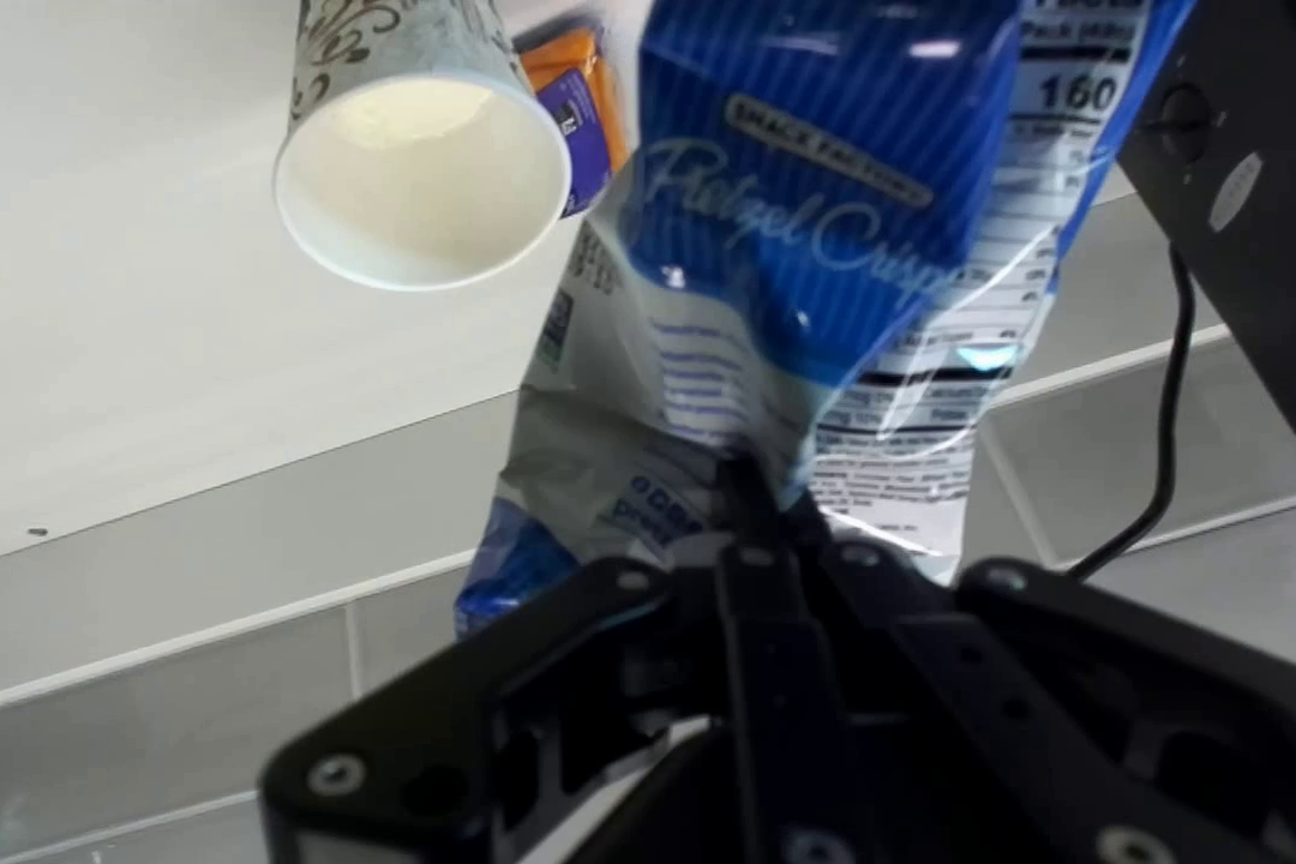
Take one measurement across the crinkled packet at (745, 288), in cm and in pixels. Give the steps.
Physical size ~ 7.2 cm
Opposite edges: (581, 232), (1004, 378)
Apparent size = sqrt((1004 - 581)**2 + (378 - 232)**2) = 447 px
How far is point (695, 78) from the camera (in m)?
0.119
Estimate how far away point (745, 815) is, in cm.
7.1
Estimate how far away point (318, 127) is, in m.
0.248
